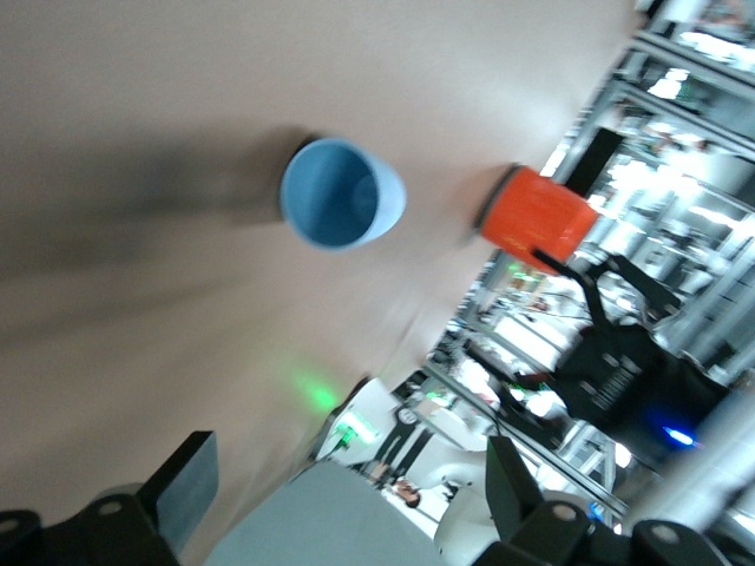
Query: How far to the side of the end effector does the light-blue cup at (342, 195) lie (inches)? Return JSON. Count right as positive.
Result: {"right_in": -0.9}
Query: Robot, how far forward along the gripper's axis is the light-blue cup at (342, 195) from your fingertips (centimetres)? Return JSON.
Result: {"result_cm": 22.7}
